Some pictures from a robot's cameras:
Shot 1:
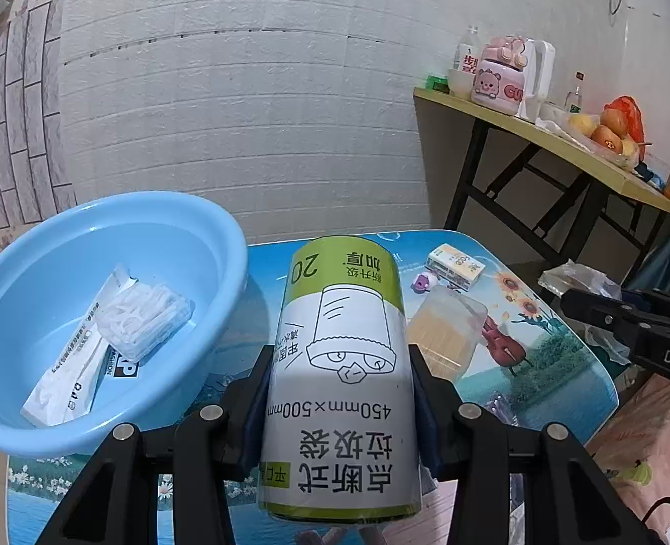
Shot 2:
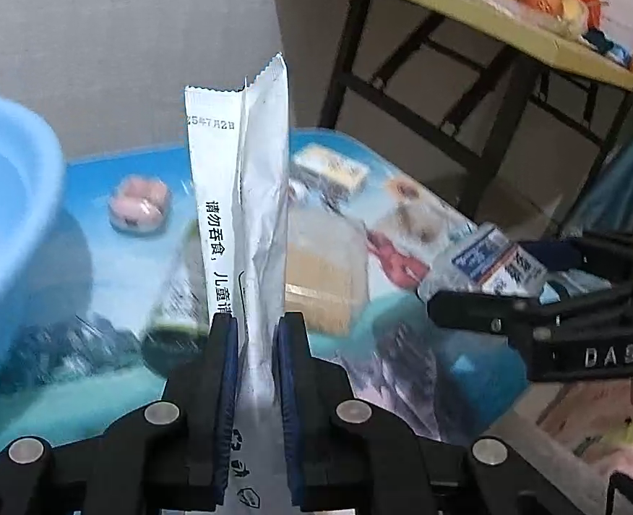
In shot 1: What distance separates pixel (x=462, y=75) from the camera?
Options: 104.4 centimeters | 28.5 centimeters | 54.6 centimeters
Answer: 54.6 centimeters
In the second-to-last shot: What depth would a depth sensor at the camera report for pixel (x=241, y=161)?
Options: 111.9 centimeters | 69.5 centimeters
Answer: 69.5 centimeters
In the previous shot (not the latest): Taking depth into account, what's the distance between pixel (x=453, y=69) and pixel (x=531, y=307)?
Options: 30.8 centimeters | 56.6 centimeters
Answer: 56.6 centimeters
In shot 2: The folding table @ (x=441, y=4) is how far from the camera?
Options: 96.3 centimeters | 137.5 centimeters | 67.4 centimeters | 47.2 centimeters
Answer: 47.2 centimeters
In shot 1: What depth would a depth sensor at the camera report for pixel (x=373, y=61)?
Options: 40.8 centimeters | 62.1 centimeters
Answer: 62.1 centimeters
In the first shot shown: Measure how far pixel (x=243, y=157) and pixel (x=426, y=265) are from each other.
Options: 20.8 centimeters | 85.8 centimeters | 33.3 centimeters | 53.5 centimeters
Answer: 53.5 centimeters
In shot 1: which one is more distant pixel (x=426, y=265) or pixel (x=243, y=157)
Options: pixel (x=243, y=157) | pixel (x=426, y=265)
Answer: pixel (x=243, y=157)
